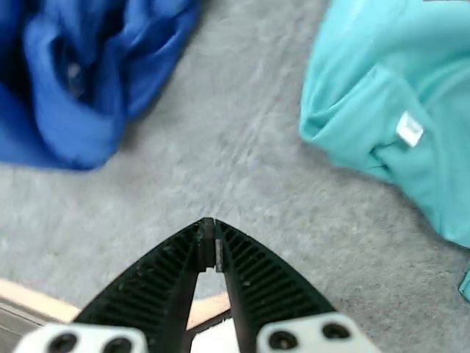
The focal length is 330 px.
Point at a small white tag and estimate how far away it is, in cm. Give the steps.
Position in the image: (410, 130)
Edges: (399, 120), (419, 139)
Apparent size = √((419 − 399)² + (139 − 120)²) = 28 px
Physical size ≈ 1.7 cm
Distance from the camera = focal length × physical size / apparent size = 330 × 1.7 / 28 = 20.0 cm
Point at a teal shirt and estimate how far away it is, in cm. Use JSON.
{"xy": [385, 107], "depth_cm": 19.0}
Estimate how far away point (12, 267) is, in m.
0.266
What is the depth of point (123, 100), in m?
0.200
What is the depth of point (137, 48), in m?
0.186
